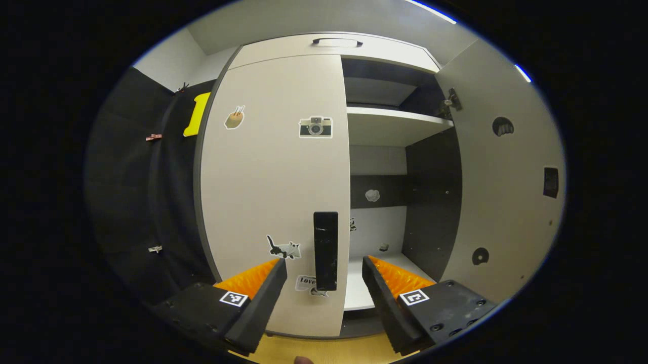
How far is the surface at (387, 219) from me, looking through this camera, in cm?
~52.3 cm

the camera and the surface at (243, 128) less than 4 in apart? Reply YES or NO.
NO

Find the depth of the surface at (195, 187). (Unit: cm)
~22.5 cm

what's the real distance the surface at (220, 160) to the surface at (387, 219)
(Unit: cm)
~52.6 cm

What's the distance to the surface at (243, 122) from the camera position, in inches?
~9.0 in

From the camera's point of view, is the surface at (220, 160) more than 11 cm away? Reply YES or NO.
YES

